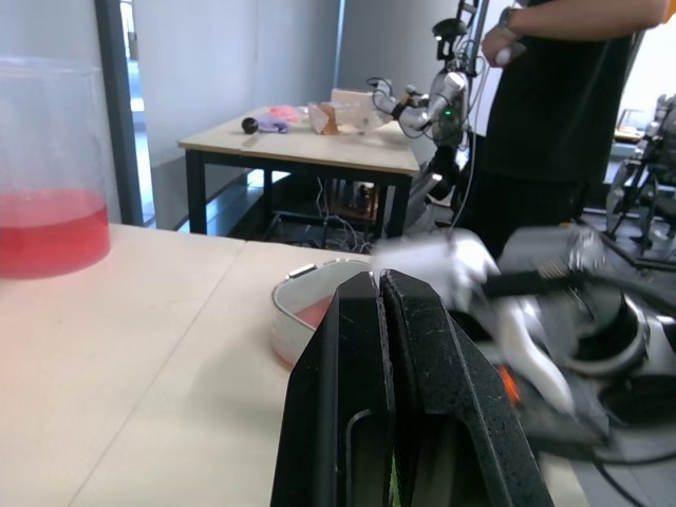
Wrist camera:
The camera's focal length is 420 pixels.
Question: Determine whether the spot at pixel (92, 489) or the spot at pixel (192, 290) is closer to the camera.
Answer: The spot at pixel (92, 489) is closer to the camera.

Question: Determine whether the spot at pixel (137, 426) or the spot at pixel (232, 343) is closer to the camera.
Answer: The spot at pixel (137, 426) is closer to the camera.

Question: Determine whether the spot at pixel (125, 431) or the spot at pixel (231, 318) is closer to the camera.
Answer: The spot at pixel (125, 431) is closer to the camera.

